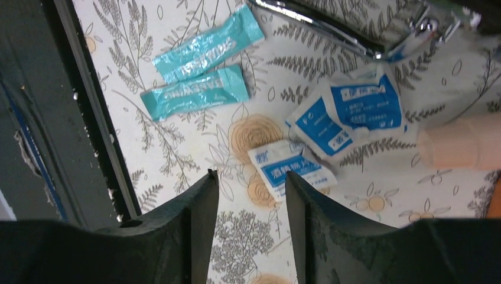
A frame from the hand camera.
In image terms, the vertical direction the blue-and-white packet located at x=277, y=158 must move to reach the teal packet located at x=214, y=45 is up.
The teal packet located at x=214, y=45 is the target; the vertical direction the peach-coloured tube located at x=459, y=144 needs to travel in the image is up.
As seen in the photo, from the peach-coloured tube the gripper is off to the left.
